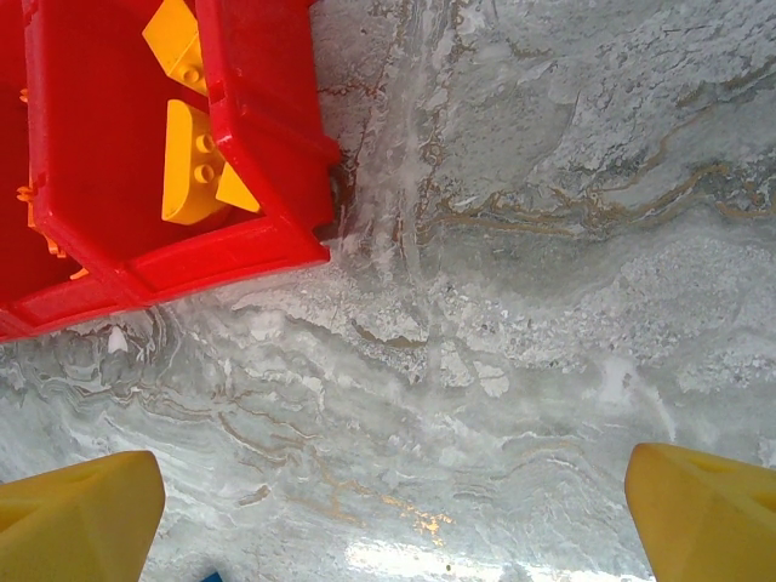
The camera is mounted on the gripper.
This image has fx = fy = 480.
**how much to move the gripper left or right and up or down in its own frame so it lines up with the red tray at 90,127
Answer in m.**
0.144 m to the left / 0.047 m up

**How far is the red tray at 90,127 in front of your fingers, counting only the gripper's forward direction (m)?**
about 0.169 m

